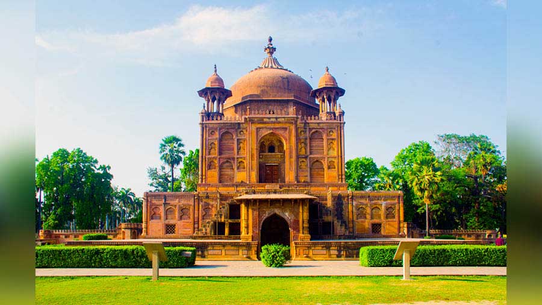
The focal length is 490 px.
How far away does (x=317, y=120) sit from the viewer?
157ft

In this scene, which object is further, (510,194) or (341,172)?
(341,172)

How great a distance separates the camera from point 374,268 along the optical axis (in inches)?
1040

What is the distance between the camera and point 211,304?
15.5 meters

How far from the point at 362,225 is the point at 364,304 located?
28817 mm

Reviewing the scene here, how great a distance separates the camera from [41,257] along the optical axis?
89.8 ft

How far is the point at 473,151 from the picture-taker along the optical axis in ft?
205

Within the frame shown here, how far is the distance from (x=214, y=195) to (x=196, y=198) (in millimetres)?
1610

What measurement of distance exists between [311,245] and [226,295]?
1728cm

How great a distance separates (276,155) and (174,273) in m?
25.5

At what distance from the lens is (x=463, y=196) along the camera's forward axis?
186ft

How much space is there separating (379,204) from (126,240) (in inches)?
869

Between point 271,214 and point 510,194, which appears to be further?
point 271,214

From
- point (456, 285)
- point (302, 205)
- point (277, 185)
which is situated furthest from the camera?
point (277, 185)

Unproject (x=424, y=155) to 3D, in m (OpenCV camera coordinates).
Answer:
(19.25, 0.34, 61.56)

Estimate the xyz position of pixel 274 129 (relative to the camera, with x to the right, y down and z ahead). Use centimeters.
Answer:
(37, -216, 4706)

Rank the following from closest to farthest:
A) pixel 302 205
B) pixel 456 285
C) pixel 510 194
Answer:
1. pixel 510 194
2. pixel 456 285
3. pixel 302 205

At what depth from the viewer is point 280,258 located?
27.7 metres

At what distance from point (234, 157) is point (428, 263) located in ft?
78.8

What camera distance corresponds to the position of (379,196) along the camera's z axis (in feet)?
145

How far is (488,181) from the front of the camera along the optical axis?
57438mm

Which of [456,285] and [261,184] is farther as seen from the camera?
[261,184]

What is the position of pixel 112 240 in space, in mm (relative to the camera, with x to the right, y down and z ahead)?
(-11350, 6310, 35188)
